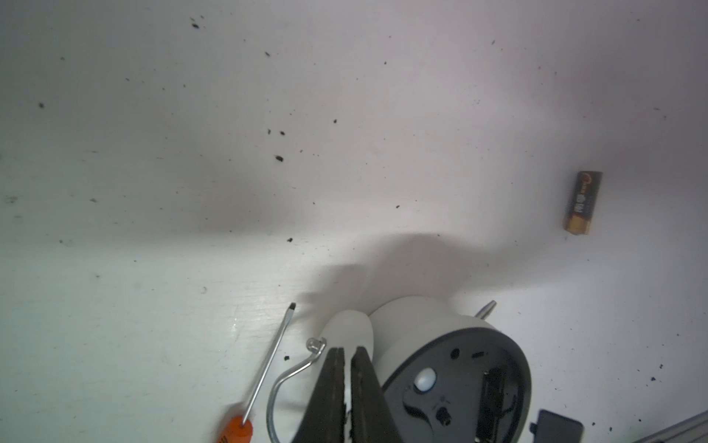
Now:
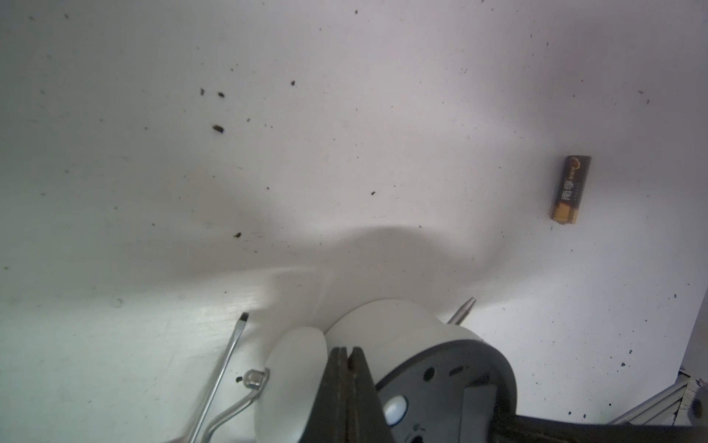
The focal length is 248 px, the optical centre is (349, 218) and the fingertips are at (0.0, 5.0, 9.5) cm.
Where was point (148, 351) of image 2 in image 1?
[222, 329]
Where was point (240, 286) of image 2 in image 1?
[290, 281]
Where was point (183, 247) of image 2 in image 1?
[250, 249]
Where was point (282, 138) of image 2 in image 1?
[325, 164]
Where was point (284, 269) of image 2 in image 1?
[324, 268]
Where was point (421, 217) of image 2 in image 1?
[440, 227]
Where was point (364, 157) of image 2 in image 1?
[390, 177]
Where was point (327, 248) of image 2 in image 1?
[359, 252]
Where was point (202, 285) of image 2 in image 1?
[262, 279]
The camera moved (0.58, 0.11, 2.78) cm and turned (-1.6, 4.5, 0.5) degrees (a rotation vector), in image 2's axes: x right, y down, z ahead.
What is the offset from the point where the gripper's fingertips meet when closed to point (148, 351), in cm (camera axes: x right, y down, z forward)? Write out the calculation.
Match in image 1: (222, 329)
Lens distortion: small
With the camera's turn undone = (222, 329) rotated by (1.6, -4.5, -0.5) degrees = (199, 327)
Parallax in x = 199 - 148 = 51 px
Pixels from centre = 199 - 349 = -150 px
Depth = (focal length · move right - pixels from centre · move ahead) / parallax = (248 · 0.58 - (-150) · 2.78) / 51 = (143.84 - (-417)) / 51 = 560.84 / 51 = 11.0 cm
Right of the camera ≈ -8.9 cm
Down from the camera ≈ 5.5 cm
From the fingertips = (right, down, depth) - fingertips = (-8.9, 5.5, 11.0) - (0.0, 5.0, 9.5) = (-8.9, 0.5, 1.5) cm
If I closed now, would that point be between the fingertips? no
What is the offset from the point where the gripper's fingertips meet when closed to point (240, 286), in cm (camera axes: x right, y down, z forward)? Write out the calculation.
Match in image 1: (290, 281)
Lens distortion: small
With the camera's turn undone = (290, 281) rotated by (1.6, -4.5, -0.5) degrees = (270, 276)
Parallax in x = 270 - 240 = 30 px
Pixels from centre = 270 - 349 = -79 px
Depth = (focal length · move right - pixels from centre · move ahead) / parallax = (248 · 0.58 - (-79) · 2.78) / 30 = (143.84 - (-219.62)) / 30 = 363.46 / 30 = 12.1 cm
Right of the camera ≈ -5.3 cm
Down from the camera ≈ 3.1 cm
From the fingertips = (right, down, depth) - fingertips = (-5.3, 3.1, 12.1) - (0.0, 5.0, 9.5) = (-5.3, -1.9, 2.6) cm
If I closed now, would that point be between the fingertips? no
